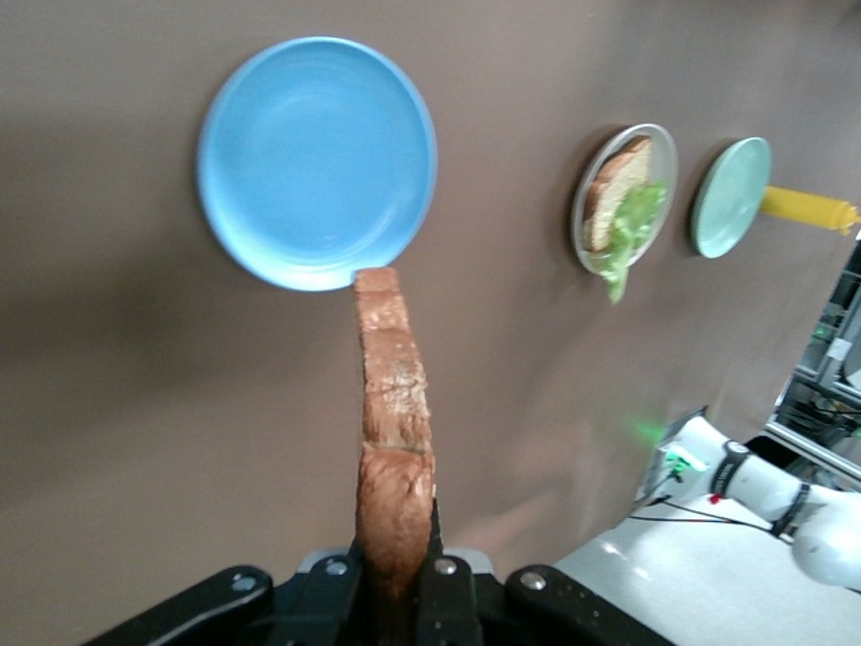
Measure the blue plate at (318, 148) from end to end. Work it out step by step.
Physical size: about 19.4 cm
Edge pixels: (317, 38), (317, 290)
Size in the image = 290 - 38 = 252 px
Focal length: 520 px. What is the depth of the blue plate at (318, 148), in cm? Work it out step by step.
Distance from the camera = focal length * physical size / size in the image = 520 * 19.4 / 252 = 40.0 cm
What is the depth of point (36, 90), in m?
0.31
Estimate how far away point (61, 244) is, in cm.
34.8
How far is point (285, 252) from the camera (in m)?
0.44
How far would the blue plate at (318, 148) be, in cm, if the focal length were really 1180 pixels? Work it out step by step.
Distance from the camera = focal length * physical size / size in the image = 1180 * 19.4 / 252 = 90.8 cm
